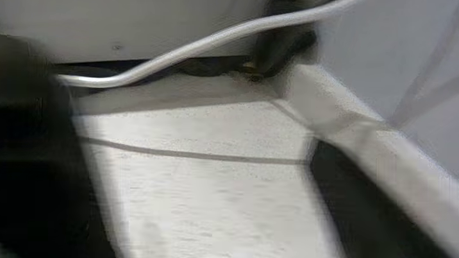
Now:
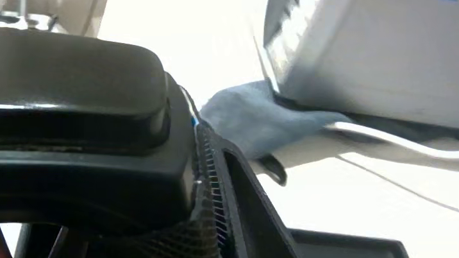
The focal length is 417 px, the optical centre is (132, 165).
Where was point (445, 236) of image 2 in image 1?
[147, 189]
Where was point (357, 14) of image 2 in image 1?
out of view
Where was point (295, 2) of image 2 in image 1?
out of view
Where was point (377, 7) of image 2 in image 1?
out of view
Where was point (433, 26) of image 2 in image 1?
out of view
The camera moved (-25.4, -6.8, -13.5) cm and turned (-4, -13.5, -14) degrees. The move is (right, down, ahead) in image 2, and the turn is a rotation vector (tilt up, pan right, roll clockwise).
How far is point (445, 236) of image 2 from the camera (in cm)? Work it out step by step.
Same point in image 1: (147, 189)
Lens distortion: too large to triangulate
Estimated depth ≈ 44.0 cm
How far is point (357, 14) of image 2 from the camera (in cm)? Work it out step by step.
Same point in image 1: out of view, so can't triangulate
Estimated depth ≈ 41.7 cm
